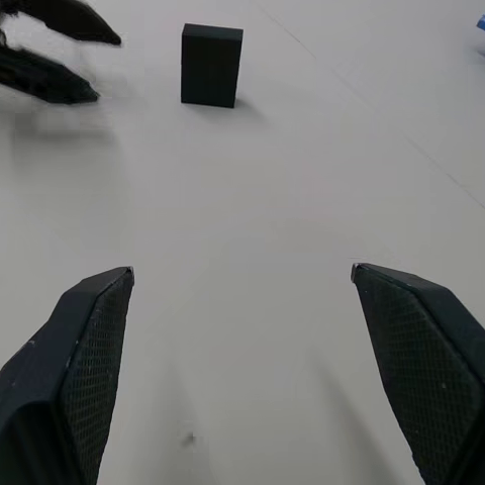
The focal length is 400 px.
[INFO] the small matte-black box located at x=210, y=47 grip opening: 4.0 cm.
